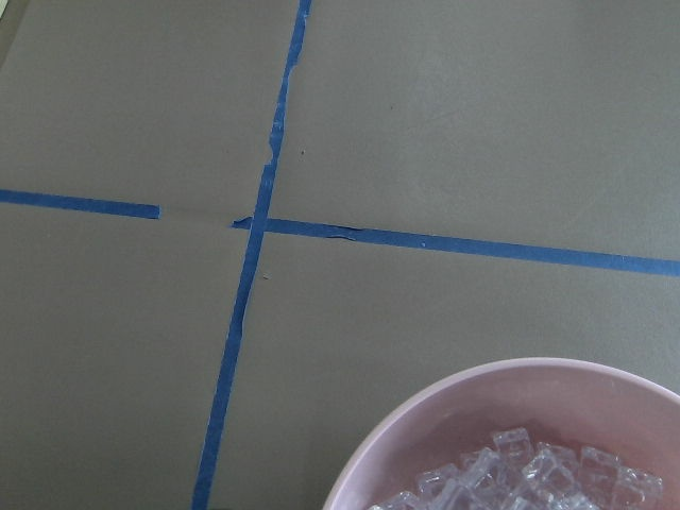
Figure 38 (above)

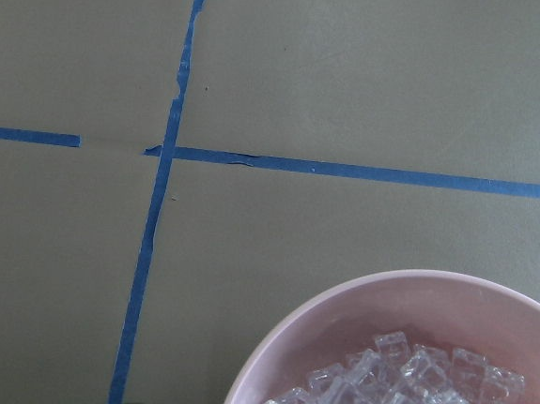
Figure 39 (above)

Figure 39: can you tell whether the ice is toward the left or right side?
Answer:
right
